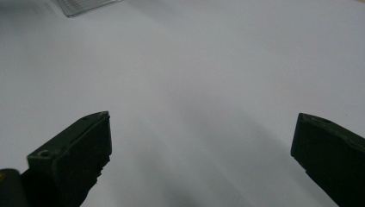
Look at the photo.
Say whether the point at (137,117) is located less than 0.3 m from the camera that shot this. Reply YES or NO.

YES.

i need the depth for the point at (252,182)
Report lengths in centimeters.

Roughly 13.2 cm.

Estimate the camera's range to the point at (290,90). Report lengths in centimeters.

Roughly 18.3 cm.

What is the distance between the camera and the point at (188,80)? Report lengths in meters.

Roughly 0.197 m.

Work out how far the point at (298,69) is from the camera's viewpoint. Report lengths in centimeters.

Roughly 20.1 cm.

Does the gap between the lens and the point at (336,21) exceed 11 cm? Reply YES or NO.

YES.

